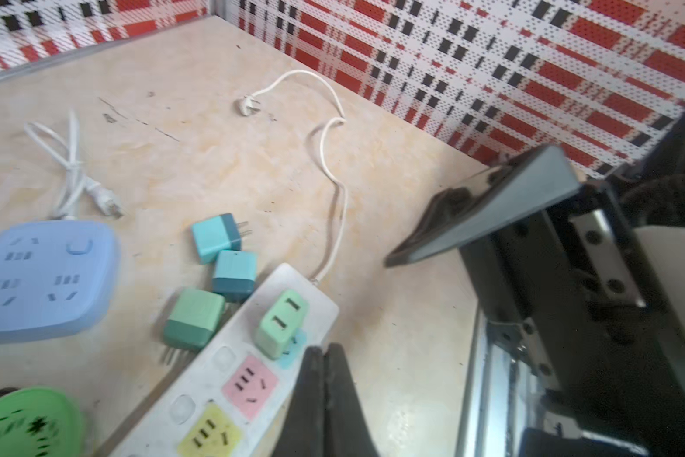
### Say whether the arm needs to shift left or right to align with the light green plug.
Compared with the jaws, the light green plug is off to the left.

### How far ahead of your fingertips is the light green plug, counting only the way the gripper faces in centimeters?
Only counting the approach direction, the light green plug is forward of the fingertip plane by 10.8 cm.

